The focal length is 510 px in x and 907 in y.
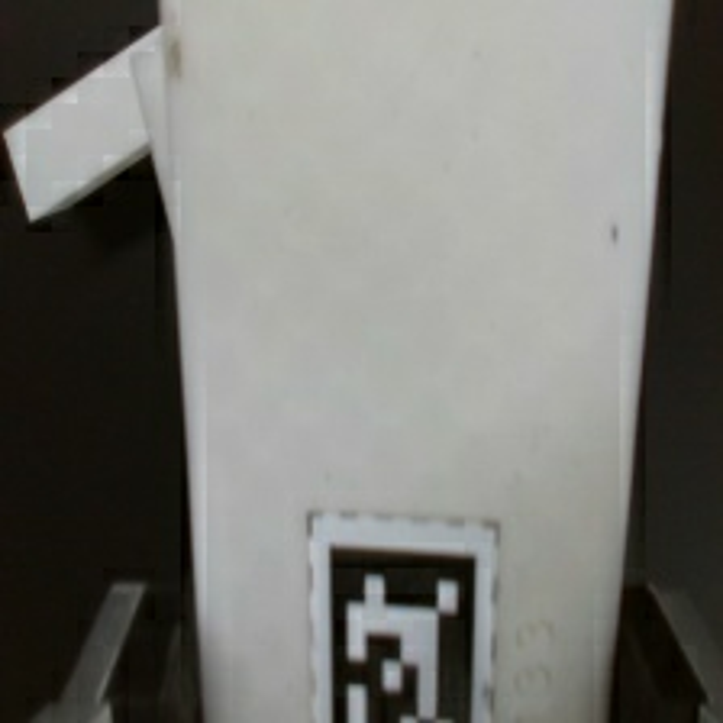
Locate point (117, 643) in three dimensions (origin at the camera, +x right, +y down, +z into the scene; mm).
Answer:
(-36, 24, 74)

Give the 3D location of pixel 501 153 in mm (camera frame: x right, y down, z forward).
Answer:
(16, -14, 61)

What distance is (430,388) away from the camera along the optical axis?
0.065 metres

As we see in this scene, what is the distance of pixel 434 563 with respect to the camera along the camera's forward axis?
68mm

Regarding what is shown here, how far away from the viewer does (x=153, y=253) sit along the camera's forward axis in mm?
231

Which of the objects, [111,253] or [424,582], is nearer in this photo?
[424,582]

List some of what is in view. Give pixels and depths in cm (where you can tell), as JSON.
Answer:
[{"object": "cabinet", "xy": [405, 324], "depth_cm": 6.4}, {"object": "tag", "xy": [405, 621]}]

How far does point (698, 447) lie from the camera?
248mm

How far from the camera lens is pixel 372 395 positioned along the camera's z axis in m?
0.066

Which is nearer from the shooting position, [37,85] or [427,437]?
[427,437]

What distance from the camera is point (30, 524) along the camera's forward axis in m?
0.248

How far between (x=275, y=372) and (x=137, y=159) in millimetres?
164

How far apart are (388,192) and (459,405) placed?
18 mm

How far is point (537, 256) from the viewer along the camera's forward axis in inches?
2.46

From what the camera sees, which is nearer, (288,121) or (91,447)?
(288,121)

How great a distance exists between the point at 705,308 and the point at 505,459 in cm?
22.3

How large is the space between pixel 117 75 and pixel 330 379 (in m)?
0.166

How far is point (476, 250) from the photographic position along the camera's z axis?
63 millimetres
